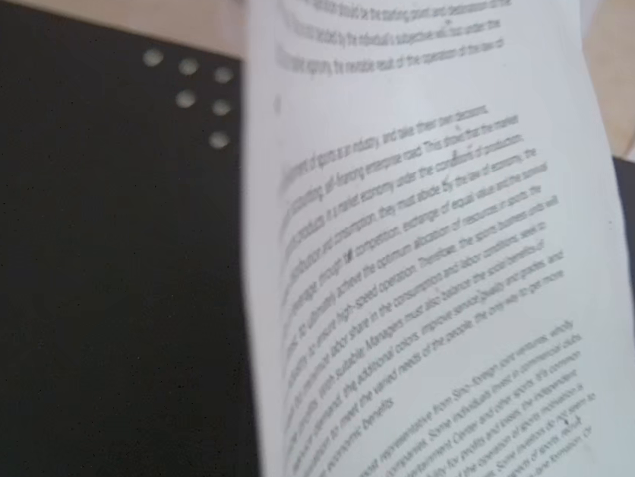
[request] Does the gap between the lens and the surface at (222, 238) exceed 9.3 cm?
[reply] yes
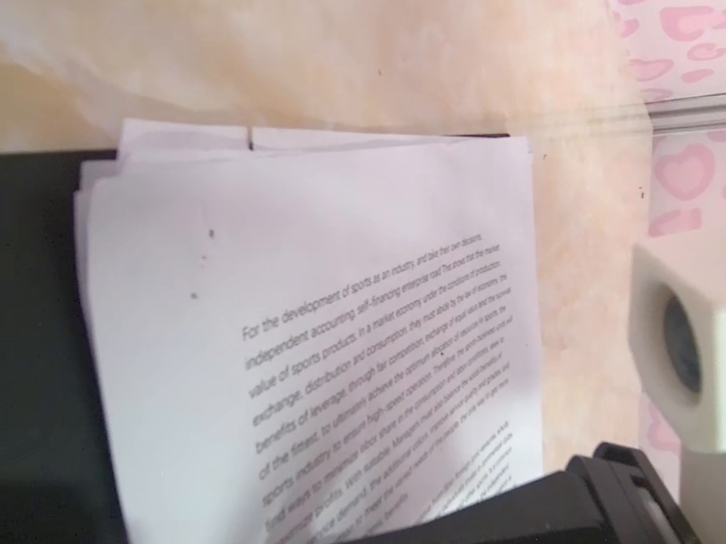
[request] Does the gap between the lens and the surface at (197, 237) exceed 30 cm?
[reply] no
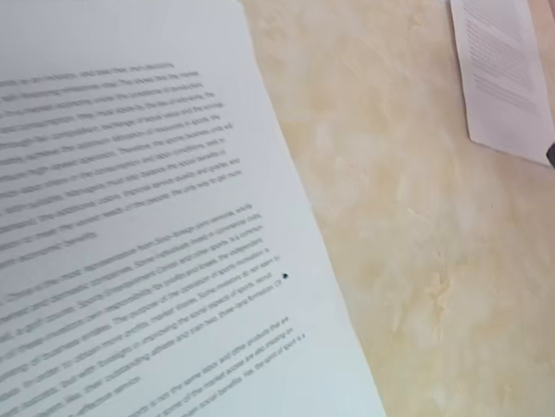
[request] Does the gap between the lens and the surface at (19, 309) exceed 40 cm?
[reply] no
